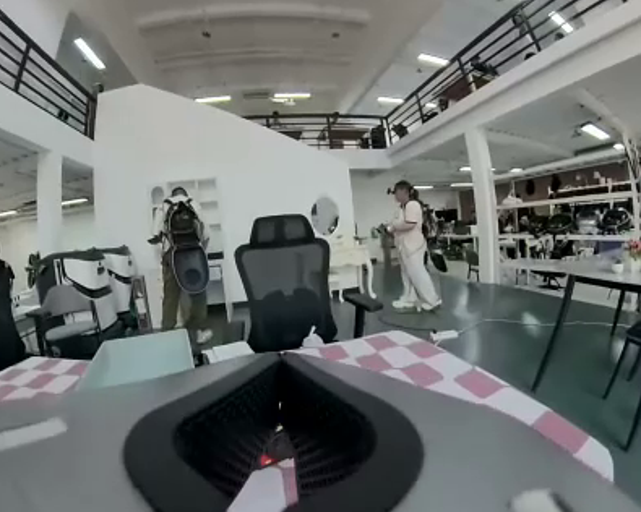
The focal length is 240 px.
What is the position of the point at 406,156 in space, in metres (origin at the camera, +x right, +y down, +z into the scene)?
(1.830, -2.045, 4.834)

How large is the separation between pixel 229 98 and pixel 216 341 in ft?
25.016

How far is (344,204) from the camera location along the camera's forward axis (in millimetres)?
3756

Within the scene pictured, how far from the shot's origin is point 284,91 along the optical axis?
22.318 feet

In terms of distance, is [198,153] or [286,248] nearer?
[286,248]

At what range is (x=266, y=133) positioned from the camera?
3.319 m

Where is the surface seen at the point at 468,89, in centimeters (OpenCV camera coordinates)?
(249.2, -262.9, 327.1)

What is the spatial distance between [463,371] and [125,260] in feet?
11.704

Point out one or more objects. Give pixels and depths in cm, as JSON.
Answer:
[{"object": "pan", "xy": [138, 357], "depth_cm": 35.2}]

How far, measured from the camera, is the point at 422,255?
9.574 ft

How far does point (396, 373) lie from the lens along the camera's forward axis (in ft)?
1.615

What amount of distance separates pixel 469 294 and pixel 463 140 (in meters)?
2.513

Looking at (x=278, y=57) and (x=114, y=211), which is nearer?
(x=114, y=211)

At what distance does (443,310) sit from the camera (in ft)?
9.612

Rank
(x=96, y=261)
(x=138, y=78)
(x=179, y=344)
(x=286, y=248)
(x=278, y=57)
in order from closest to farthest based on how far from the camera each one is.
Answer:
(x=179, y=344), (x=286, y=248), (x=96, y=261), (x=138, y=78), (x=278, y=57)

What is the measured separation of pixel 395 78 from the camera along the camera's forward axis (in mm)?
5890

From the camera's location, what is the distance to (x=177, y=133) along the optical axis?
294.6 centimetres

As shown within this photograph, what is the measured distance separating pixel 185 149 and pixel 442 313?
401.6 cm
